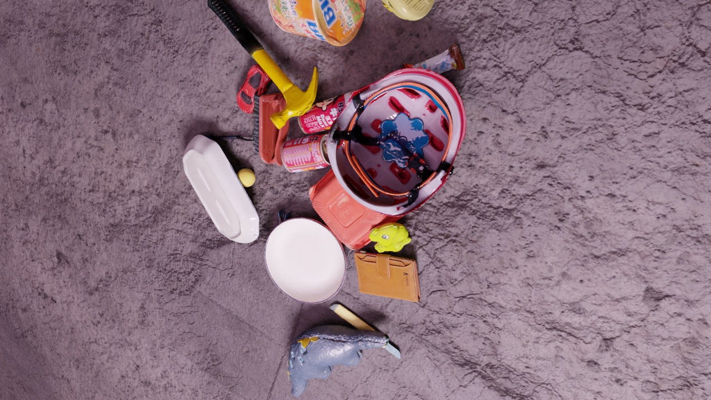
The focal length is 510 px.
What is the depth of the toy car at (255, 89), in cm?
103.1
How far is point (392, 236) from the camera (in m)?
0.959
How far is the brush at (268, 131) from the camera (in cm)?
102.1
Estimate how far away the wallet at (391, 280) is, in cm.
103.1
